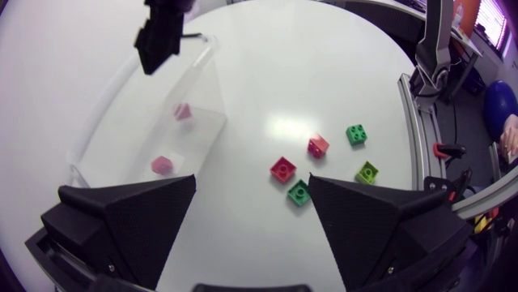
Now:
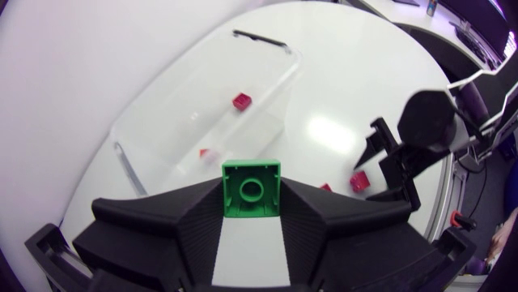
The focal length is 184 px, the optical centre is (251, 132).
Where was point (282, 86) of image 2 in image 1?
[199, 66]
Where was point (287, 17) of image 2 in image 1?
[218, 23]
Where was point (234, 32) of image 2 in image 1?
hidden
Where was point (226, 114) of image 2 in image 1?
[172, 124]
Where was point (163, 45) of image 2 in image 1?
[107, 77]
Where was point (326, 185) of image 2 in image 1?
[282, 158]
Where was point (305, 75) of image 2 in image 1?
[240, 68]
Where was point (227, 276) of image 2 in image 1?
[213, 284]
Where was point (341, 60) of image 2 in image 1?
[274, 45]
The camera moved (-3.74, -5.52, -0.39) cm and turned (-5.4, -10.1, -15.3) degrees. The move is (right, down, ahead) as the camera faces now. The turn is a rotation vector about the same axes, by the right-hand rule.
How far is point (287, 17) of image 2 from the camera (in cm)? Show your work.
In image 1: (218, 23)
Lens distortion: too large to triangulate
Depth by eye ~ 61.3 cm
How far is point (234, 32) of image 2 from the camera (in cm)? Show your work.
In image 1: hidden, so can't triangulate
Depth by eye ~ 28.5 cm
